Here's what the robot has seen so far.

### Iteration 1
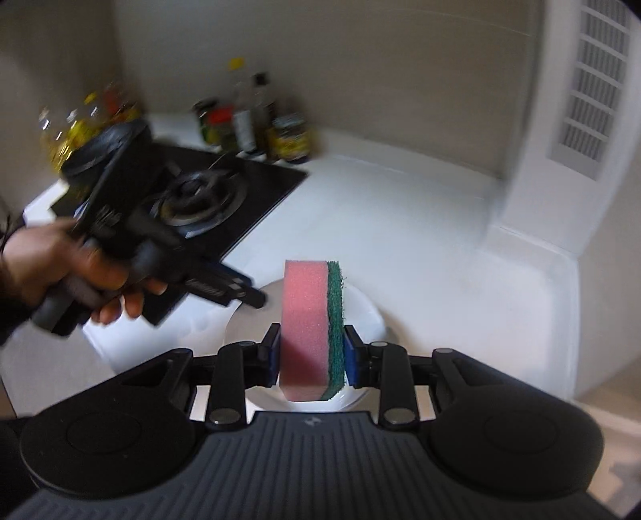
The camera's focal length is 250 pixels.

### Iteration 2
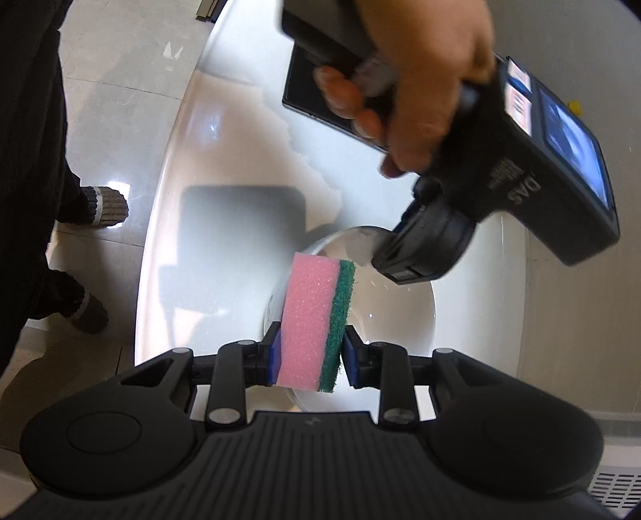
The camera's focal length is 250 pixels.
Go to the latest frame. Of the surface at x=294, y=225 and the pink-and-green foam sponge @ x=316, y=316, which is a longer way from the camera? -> the surface at x=294, y=225
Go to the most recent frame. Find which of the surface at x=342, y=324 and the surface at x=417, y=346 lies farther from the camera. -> the surface at x=417, y=346
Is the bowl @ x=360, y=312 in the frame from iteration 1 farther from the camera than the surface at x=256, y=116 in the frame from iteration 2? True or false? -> true
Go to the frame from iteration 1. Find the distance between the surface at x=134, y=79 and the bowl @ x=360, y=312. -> 110 cm
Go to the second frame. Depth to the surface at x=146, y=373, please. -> 7 cm
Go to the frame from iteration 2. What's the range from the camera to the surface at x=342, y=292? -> 13 cm
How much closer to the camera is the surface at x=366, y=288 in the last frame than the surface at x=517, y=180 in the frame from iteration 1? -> 4 cm
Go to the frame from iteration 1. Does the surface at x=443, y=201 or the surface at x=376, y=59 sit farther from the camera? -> the surface at x=443, y=201
